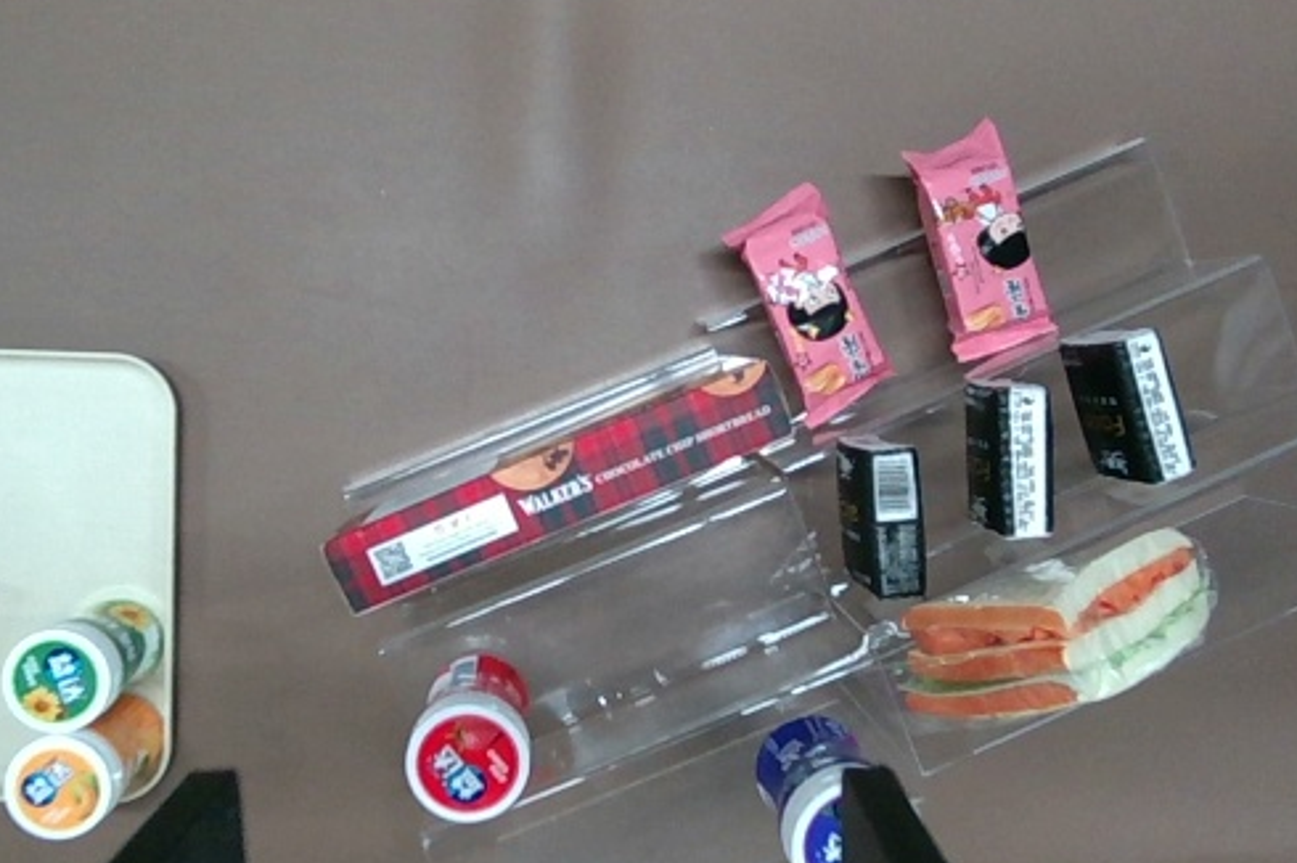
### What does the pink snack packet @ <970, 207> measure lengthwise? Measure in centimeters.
11.7 centimeters

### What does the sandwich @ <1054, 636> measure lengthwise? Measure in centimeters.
14.4 centimeters

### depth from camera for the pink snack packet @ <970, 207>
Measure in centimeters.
55.6 centimeters

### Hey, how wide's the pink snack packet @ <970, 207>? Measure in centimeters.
5.3 centimeters

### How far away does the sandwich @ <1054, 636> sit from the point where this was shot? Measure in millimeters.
390 millimeters

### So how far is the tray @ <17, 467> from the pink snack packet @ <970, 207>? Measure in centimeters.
56.4 centimeters

